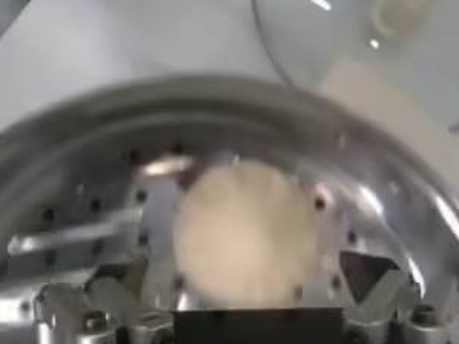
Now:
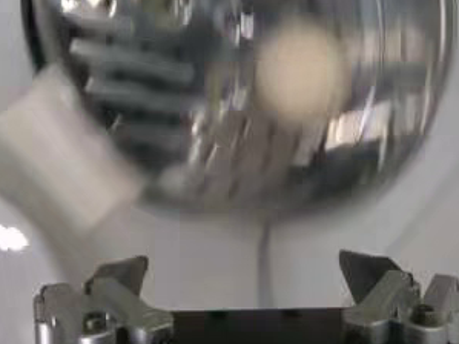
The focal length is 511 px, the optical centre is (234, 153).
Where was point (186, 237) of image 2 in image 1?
out of view
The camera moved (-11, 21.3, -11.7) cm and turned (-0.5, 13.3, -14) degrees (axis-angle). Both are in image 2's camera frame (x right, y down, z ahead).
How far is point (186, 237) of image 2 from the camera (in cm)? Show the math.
Match in image 1: out of view, so can't triangulate
Depth ≈ 51.2 cm
